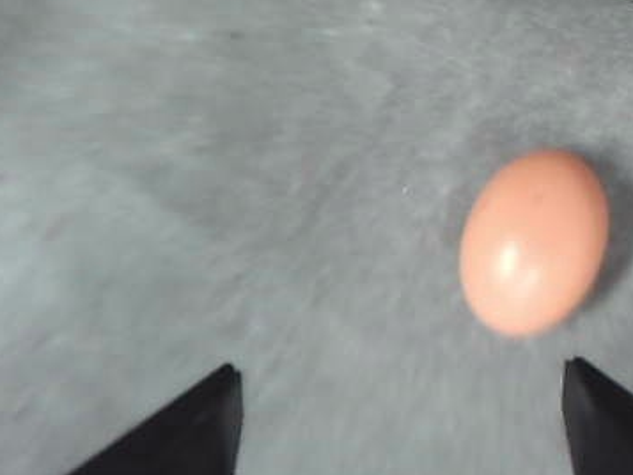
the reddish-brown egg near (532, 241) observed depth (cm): 23.1
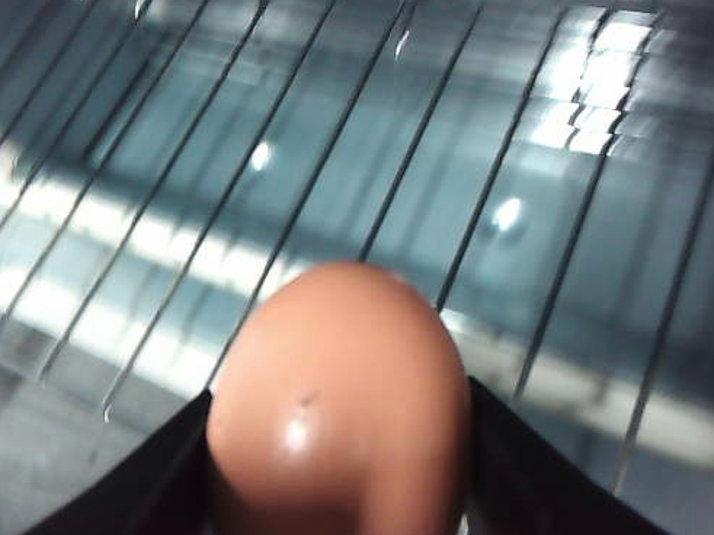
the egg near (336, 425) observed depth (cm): 9.1
